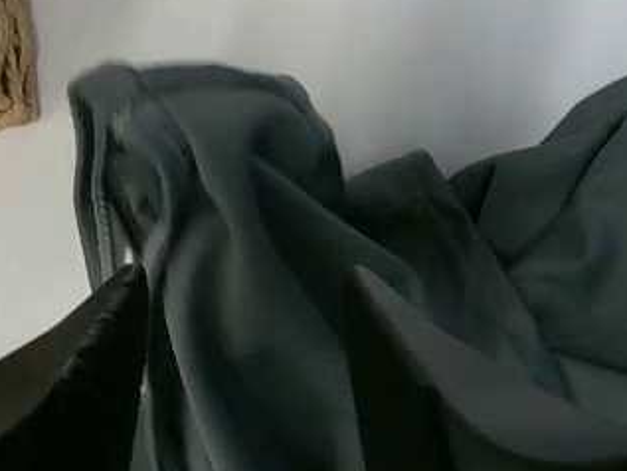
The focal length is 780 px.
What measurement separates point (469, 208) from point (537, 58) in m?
0.078

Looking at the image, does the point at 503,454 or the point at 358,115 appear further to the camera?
the point at 358,115

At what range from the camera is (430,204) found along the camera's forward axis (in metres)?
0.337

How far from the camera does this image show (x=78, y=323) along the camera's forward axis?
0.365 ft

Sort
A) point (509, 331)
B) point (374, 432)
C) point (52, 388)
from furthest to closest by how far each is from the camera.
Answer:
point (509, 331)
point (374, 432)
point (52, 388)

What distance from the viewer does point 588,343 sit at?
32.3cm

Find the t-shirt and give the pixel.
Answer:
[264,375]

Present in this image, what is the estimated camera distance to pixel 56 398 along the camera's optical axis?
0.084 m

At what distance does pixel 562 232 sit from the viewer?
0.331 metres

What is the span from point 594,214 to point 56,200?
0.256 meters

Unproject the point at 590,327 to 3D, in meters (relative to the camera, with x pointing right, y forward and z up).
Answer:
(0.111, 0.324, -0.037)

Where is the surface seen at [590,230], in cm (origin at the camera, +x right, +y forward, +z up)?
(11.2, 32.6, 0.3)

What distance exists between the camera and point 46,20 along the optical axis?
0.403 meters

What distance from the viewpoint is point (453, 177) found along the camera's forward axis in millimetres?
351

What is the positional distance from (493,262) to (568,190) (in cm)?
4.4

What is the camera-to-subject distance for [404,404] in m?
0.097

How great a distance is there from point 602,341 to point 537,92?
113 mm

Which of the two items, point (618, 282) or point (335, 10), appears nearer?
point (618, 282)
